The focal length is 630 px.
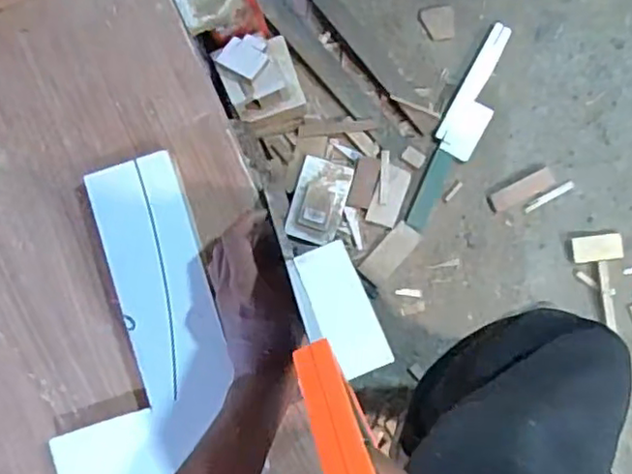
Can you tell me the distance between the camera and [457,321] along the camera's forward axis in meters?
1.246

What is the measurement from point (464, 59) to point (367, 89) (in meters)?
0.204

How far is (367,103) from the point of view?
1.273 meters

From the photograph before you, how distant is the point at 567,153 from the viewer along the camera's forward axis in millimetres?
1238

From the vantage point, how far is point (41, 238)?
22.49 inches

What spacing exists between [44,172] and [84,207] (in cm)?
5.2

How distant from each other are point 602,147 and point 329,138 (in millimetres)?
542

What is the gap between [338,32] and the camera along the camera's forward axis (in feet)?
4.190

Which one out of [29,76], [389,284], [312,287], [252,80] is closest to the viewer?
[312,287]

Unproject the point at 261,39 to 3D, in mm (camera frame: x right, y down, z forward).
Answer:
(-99, -362, 1159)

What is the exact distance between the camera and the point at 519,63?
4.051 ft

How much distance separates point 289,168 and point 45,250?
2.365 feet

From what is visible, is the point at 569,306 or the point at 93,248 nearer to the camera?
the point at 93,248

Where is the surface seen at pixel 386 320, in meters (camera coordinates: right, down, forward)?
(0.142, 0.167, 1.254)

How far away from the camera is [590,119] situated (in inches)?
48.49

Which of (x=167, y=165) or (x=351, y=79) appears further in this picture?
(x=351, y=79)

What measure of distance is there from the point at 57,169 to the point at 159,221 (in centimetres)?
11.2

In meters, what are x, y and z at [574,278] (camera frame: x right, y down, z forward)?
(0.508, 0.081, 1.217)

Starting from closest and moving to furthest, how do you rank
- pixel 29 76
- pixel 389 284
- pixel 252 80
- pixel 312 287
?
1. pixel 312 287
2. pixel 29 76
3. pixel 252 80
4. pixel 389 284

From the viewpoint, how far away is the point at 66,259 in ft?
1.865

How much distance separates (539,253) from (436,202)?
229 millimetres

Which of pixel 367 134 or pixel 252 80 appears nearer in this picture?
pixel 252 80

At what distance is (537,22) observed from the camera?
123.2cm
